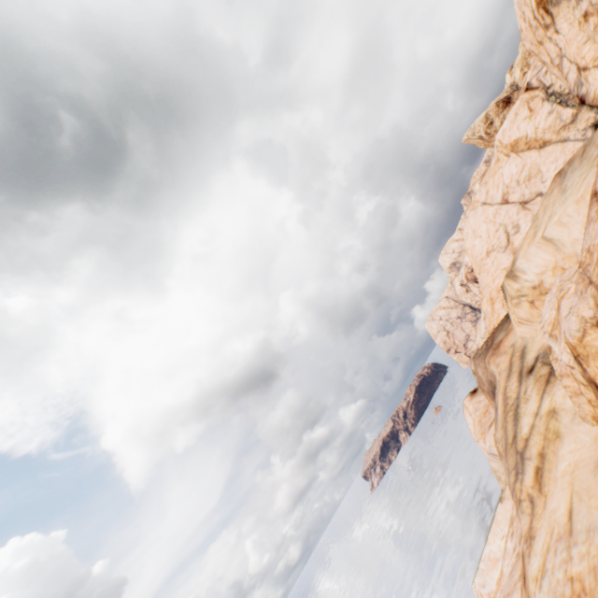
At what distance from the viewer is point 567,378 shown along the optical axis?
6844 millimetres

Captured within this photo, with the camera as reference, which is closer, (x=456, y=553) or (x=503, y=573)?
(x=503, y=573)

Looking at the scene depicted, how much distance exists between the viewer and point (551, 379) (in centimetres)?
841

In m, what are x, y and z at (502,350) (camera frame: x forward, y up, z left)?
(12.00, -2.08, -8.16)

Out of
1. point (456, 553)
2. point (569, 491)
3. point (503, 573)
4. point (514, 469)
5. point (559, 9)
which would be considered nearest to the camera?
point (569, 491)

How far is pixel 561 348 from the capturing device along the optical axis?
6926 millimetres

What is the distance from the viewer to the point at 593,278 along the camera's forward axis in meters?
5.62

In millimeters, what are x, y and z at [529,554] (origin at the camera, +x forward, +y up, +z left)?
(6594, -5636, -5079)

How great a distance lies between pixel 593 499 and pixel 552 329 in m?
3.93

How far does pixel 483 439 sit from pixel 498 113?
90302 millimetres

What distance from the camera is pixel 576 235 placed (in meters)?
6.85

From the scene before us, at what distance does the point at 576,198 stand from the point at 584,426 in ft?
16.7

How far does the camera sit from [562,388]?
23.5 feet

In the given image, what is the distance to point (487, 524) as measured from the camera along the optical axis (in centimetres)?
5488

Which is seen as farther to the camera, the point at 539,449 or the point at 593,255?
the point at 539,449

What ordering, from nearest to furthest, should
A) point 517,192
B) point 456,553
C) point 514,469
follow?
point 514,469
point 517,192
point 456,553

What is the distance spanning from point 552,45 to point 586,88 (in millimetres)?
2135

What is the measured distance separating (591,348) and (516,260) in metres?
3.87

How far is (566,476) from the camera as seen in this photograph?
21.8 feet

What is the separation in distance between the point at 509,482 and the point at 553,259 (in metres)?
6.52

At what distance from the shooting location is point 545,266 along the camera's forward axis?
799 centimetres

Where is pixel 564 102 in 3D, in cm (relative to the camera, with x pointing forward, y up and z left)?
(1412, 929, -1256)
